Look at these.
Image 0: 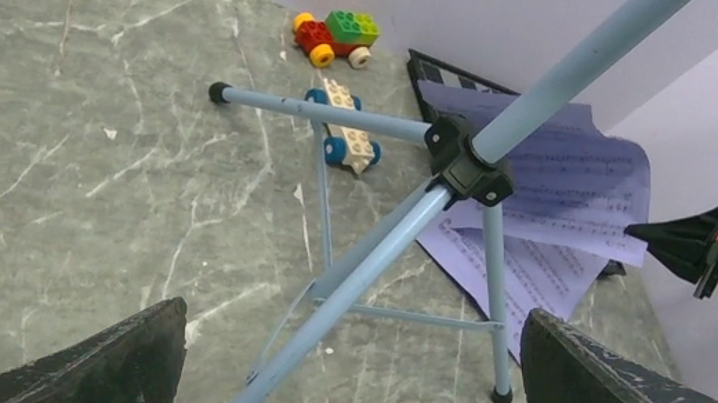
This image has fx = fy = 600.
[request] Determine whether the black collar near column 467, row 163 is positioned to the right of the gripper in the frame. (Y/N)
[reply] Y.
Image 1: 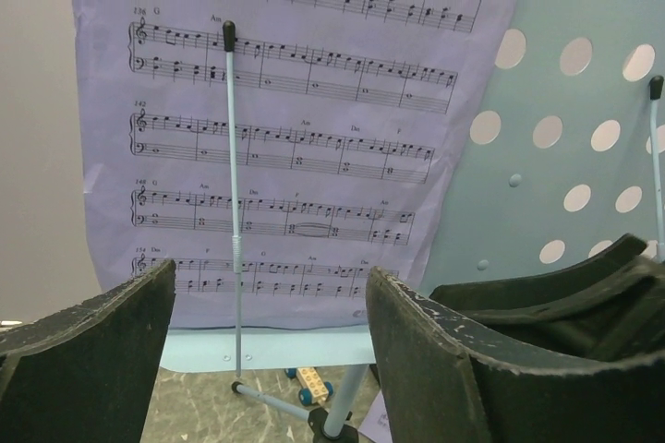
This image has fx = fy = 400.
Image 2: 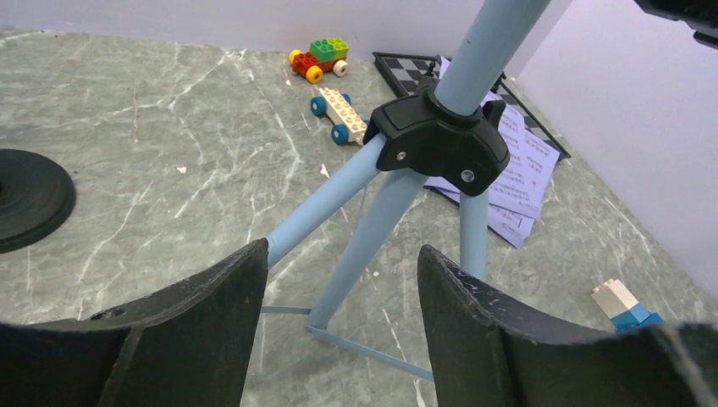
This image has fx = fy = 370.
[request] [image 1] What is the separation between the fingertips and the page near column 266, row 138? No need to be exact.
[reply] Estimated at 9 cm.
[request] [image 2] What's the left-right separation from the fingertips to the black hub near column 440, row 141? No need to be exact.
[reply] Should be 4 cm to the right.
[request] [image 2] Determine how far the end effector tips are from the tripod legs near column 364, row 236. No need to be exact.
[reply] About 8 cm straight-line.
